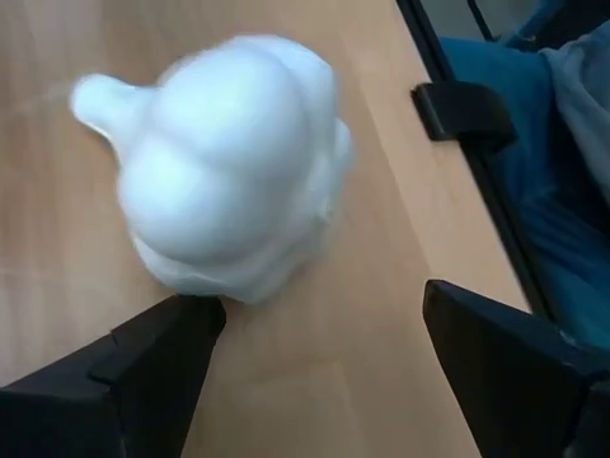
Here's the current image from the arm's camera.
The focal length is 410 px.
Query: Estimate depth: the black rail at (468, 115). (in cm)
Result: 17.6 centimetres
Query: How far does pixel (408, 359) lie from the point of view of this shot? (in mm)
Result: 128 millimetres
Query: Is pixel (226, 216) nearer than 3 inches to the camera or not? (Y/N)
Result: Y
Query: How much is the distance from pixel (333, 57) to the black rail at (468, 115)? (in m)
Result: 0.062 metres
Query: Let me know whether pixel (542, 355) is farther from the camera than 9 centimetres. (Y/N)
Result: N
